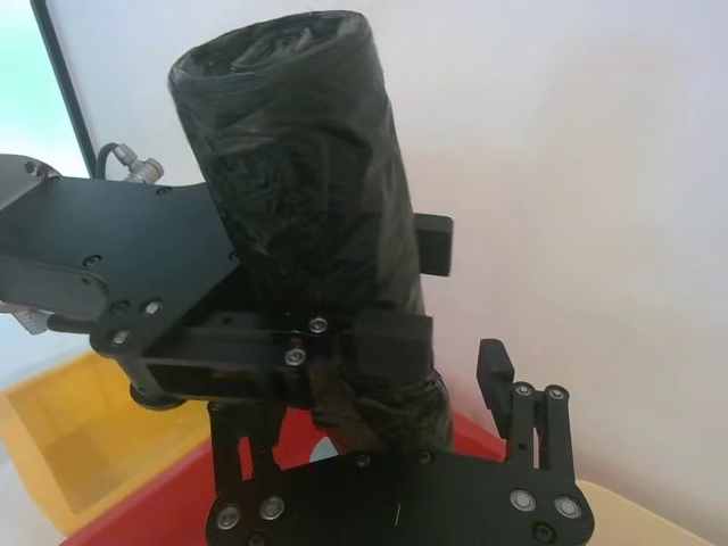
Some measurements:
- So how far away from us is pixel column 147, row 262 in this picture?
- 0.124 m.
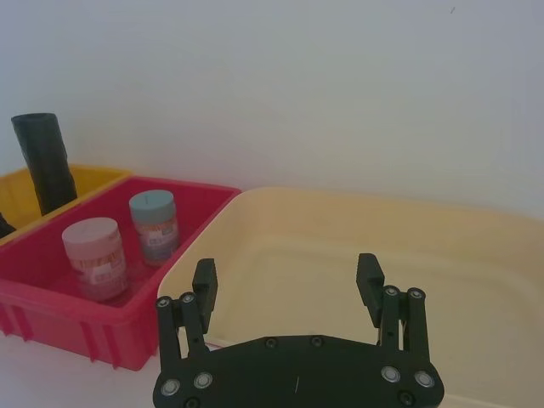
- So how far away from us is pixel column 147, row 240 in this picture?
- 0.380 m.
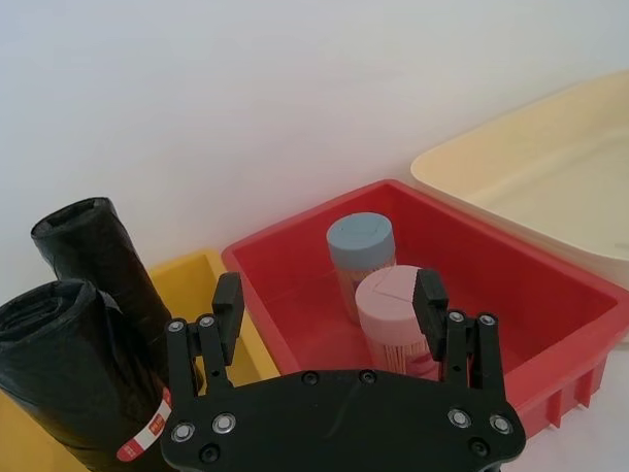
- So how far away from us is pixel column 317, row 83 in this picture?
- 0.375 m.
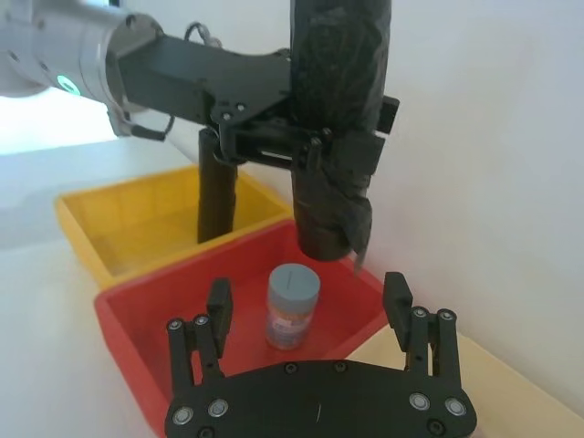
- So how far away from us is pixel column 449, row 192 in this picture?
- 0.332 m.
